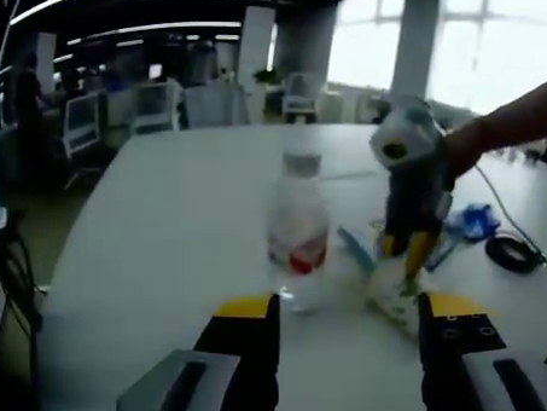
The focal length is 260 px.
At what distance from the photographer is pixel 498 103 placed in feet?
5.154

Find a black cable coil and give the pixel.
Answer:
(515, 252)

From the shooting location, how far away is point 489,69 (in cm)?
154.8

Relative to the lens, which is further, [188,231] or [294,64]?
[294,64]

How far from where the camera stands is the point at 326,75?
4.233 meters

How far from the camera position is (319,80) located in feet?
9.782

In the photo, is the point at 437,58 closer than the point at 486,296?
No

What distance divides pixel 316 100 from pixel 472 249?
10.287ft

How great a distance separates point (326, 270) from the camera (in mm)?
335

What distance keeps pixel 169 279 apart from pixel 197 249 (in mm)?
70

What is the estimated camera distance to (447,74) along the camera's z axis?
6.702ft

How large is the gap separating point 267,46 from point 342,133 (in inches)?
198.29

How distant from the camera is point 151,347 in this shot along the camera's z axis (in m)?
0.222

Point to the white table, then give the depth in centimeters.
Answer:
(173,214), 45.3 centimeters

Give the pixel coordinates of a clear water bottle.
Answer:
(297, 237)

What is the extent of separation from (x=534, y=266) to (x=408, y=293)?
1.032ft

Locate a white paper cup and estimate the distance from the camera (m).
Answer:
(390, 288), 0.232 m

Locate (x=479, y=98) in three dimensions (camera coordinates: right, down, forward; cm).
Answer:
(197.7, -106.5, 175.2)

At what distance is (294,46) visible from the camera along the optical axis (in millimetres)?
5172

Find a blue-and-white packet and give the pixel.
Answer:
(478, 221)

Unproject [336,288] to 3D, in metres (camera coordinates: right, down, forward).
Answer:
(0.075, 0.105, 0.305)
